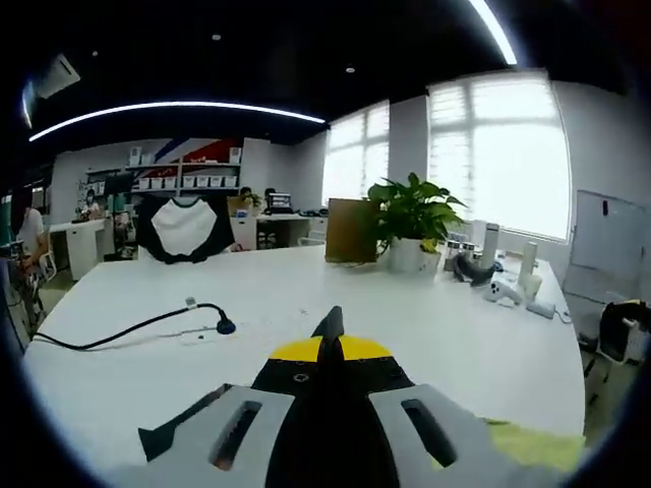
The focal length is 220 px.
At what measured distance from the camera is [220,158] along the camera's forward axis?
4157mm

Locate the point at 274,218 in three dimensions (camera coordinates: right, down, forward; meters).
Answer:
(-0.807, -0.322, 2.848)

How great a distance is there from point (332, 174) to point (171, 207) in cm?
351.2

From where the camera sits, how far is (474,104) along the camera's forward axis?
1.646m

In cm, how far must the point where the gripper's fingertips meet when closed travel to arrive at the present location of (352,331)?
28.1

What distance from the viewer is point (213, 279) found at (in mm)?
565

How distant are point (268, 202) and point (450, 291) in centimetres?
312.3

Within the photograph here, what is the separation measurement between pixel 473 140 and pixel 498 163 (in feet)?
1.280

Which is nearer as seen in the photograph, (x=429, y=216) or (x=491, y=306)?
(x=491, y=306)

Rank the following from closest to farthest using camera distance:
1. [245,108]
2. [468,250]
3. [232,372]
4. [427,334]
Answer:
[232,372]
[427,334]
[468,250]
[245,108]

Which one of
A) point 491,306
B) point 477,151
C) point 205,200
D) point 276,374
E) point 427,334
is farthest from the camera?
point 477,151

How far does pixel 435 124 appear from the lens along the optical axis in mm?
2137

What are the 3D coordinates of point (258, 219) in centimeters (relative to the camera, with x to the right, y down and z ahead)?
(-97.7, -29.6, 269.4)

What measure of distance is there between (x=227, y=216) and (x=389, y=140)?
2.600 metres

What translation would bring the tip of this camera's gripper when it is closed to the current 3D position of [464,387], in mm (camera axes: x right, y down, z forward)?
(191, 160, 85)

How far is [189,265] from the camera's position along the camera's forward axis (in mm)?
642

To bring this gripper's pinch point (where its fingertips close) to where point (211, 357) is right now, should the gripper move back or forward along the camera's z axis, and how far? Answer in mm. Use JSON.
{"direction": "forward", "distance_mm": 131}

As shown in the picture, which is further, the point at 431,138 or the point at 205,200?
the point at 431,138

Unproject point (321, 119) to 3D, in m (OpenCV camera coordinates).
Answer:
(-0.211, -2.322, 3.600)

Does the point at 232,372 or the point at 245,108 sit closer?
the point at 232,372

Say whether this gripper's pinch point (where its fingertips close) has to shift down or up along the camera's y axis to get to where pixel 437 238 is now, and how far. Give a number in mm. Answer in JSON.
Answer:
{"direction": "up", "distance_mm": 62}

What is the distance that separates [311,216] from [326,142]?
6.134 feet

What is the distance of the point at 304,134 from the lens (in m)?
4.663

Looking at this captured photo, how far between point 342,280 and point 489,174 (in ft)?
6.777

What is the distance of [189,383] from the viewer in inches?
7.46

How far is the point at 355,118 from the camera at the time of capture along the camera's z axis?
333.3 centimetres

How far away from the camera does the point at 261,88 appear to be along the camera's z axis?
8.294ft
